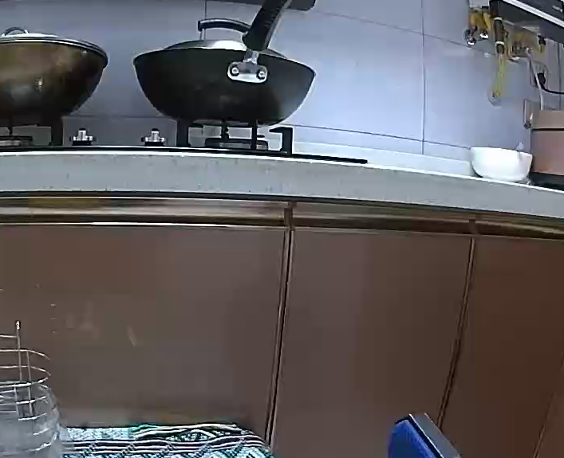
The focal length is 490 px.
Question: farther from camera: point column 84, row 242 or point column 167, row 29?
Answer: point column 167, row 29

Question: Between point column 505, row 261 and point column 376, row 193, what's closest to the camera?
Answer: point column 376, row 193

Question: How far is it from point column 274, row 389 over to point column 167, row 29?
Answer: 83.0 centimeters

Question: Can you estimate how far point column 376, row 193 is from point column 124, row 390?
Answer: 40.0 centimeters

